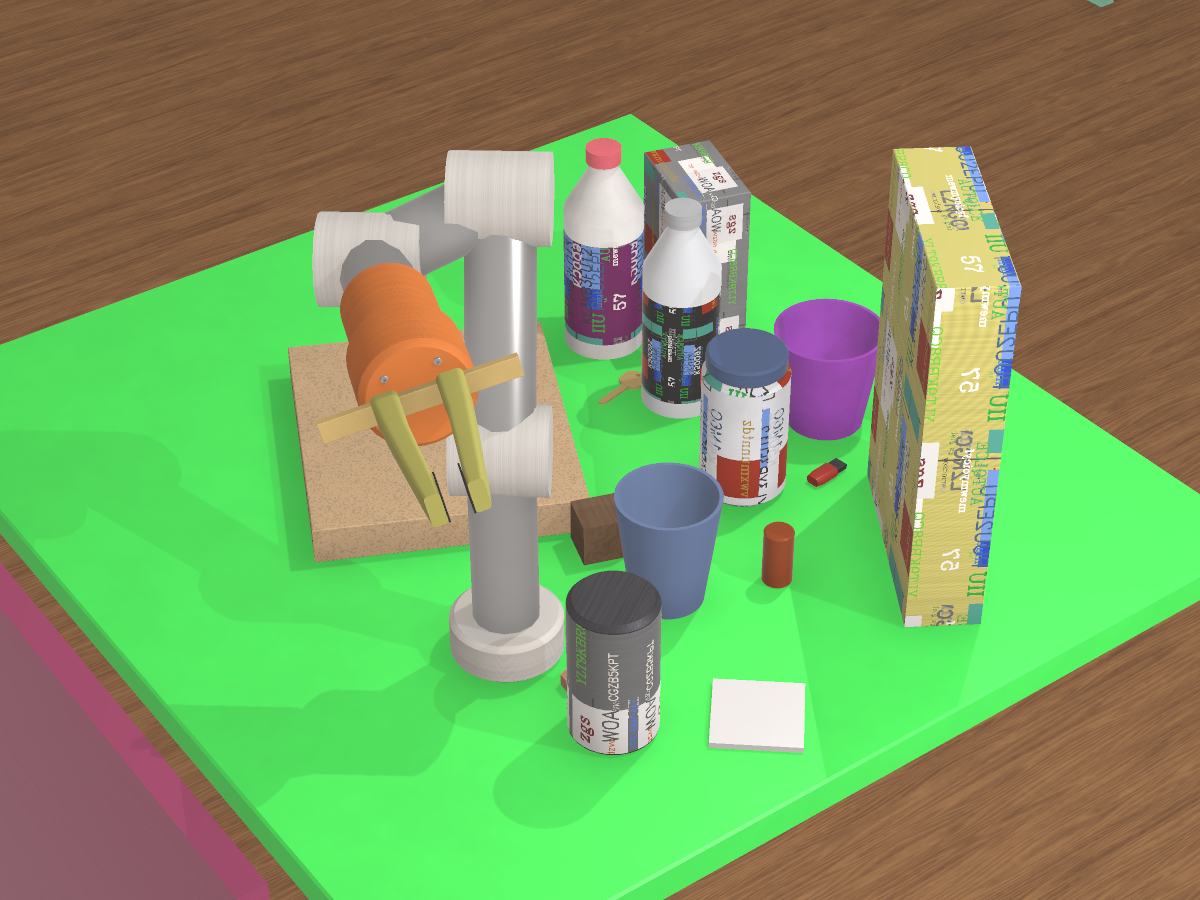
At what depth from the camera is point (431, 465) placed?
194.3 cm

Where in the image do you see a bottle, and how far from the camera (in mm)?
(678, 312), 1981 mm

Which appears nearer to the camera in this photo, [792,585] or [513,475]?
[513,475]

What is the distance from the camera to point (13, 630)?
1.568m

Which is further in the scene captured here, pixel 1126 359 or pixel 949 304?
pixel 1126 359

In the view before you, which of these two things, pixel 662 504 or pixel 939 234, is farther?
pixel 662 504

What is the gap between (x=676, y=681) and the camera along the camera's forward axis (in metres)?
1.788

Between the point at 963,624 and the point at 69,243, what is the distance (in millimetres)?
2484

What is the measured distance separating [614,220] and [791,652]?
427 millimetres

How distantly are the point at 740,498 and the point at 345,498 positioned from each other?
0.312m

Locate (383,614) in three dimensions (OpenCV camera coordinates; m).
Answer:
(-0.164, 0.125, 1.849)

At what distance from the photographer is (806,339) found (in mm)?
2040

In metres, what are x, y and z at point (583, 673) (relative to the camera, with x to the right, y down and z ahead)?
(-0.011, 0.154, 1.685)

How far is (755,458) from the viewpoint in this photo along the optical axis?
191.5 centimetres

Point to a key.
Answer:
[625,383]

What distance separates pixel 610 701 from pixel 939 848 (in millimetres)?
1323

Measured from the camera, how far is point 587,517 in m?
1.883

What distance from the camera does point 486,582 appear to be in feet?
5.749

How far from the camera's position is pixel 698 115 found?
4.321 m
